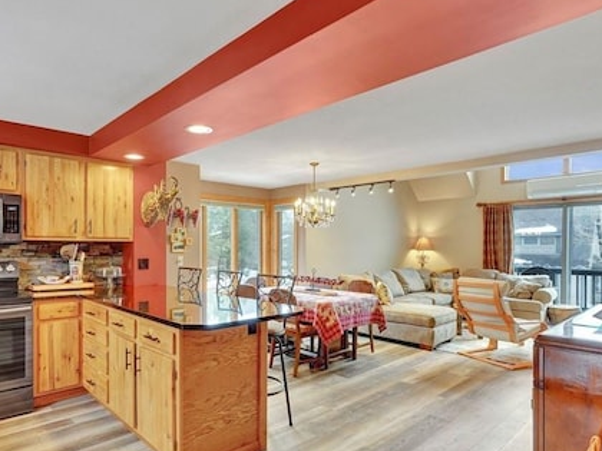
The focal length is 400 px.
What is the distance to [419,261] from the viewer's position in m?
8.86

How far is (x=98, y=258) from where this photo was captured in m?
3.86

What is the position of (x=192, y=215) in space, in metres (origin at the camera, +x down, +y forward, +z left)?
(-0.12, 4.81, 1.34)

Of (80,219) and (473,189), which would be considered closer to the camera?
(80,219)

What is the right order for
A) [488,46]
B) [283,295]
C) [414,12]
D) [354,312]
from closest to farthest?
1. [414,12]
2. [488,46]
3. [283,295]
4. [354,312]

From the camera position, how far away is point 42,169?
327cm

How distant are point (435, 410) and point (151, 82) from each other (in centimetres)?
327

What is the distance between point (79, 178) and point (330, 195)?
4568mm

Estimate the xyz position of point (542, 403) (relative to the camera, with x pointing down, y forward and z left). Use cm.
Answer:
(75, 178, -99)

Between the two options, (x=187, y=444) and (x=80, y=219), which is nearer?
(x=187, y=444)

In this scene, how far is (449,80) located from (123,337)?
9.08 ft

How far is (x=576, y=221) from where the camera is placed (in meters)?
7.49

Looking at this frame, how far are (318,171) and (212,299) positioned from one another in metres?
3.28

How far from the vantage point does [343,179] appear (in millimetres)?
6673

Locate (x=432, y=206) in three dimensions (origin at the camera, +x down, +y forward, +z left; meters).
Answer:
(-0.36, 8.94, -2.69)

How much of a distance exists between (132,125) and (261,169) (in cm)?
296

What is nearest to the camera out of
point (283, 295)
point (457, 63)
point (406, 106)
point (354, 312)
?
point (457, 63)

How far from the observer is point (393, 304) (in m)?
6.19

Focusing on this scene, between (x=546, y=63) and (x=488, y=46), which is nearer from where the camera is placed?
(x=488, y=46)

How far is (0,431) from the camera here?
2.56 metres

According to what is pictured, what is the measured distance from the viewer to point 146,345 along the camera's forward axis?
238cm

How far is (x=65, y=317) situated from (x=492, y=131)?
418 centimetres

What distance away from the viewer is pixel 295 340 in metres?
4.18
